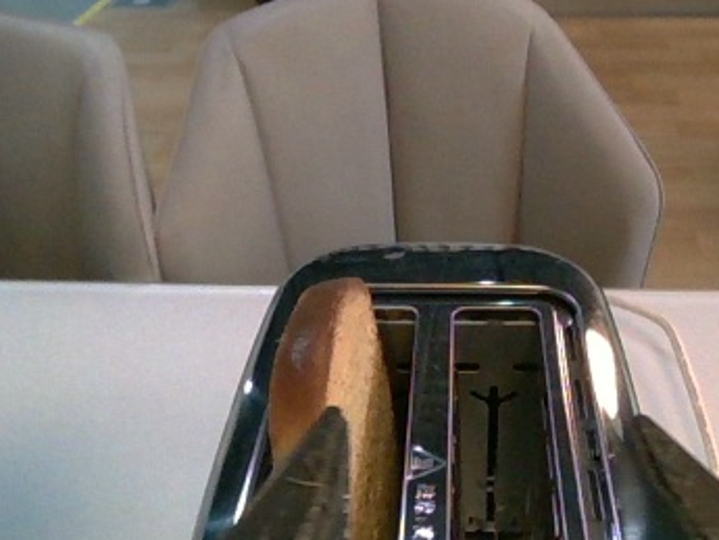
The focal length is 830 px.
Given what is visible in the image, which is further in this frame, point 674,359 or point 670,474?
point 674,359

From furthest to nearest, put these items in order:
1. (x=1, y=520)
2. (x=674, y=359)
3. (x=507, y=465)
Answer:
(x=674, y=359) → (x=1, y=520) → (x=507, y=465)

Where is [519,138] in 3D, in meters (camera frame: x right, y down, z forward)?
(0.169, -0.138, 0.860)

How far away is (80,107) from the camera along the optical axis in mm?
797

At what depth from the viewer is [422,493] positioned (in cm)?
27.3

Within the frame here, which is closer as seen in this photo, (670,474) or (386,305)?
(670,474)

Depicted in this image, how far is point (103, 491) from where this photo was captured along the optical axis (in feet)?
1.773

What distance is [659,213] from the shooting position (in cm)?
81.4

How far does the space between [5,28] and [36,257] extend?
0.748 feet

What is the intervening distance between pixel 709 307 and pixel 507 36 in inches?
13.93

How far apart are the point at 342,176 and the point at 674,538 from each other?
80.5 cm

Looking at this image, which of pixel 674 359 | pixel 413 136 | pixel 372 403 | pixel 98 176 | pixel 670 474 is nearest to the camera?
pixel 670 474

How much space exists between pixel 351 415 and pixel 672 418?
0.347 metres

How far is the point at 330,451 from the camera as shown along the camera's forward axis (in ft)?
0.298

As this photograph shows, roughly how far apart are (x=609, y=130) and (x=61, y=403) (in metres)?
0.557

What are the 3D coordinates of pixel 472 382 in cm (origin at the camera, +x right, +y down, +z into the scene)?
(5.1, 5.1, 37.5)

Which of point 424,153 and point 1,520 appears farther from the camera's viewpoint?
point 424,153

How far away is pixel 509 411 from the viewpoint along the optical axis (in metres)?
0.383

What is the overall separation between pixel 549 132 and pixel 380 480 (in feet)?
2.028

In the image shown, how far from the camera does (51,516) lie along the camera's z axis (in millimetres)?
528

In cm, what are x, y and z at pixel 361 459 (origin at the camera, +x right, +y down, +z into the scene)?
(0.1, 6.4, 28.2)

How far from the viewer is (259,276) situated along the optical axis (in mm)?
840

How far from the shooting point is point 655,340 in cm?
61.3
